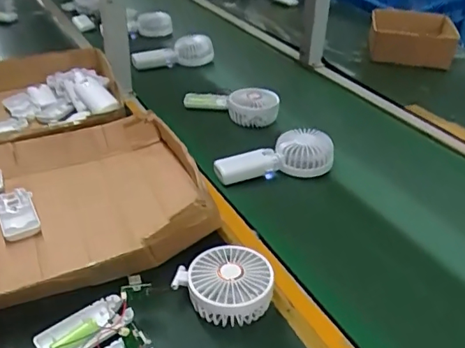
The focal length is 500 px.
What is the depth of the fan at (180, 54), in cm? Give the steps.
Endpoints: (131, 55), (213, 50)
Physical size ≈ 18.1 cm
Size in pixels = √((213 - 131)² + (55 - 50)²) = 82 px
Distance = focal length × physical size / size in pixels = 500 × 18.1 / 82 = 110.4 cm
